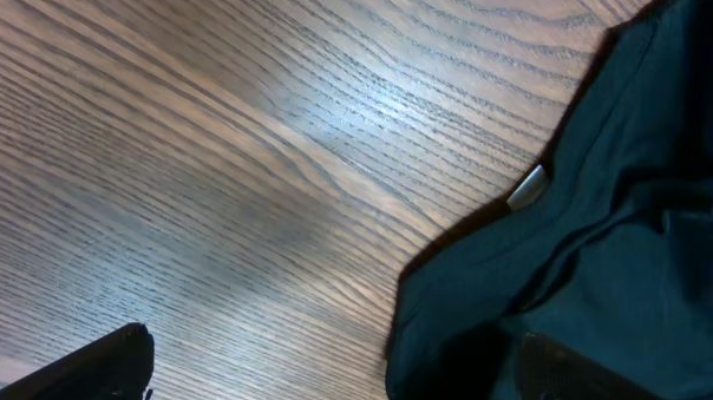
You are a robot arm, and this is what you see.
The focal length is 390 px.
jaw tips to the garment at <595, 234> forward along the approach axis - 118 millimeters
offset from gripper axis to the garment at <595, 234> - right: 147 millimeters and down: 35 millimeters
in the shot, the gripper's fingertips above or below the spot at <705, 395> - above
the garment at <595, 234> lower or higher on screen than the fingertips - higher
